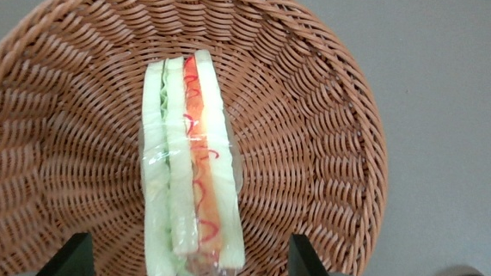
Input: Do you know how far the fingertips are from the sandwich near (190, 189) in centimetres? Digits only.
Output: 2.5
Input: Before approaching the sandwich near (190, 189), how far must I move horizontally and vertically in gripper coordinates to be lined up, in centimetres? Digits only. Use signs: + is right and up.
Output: [-0.2, 2.1]
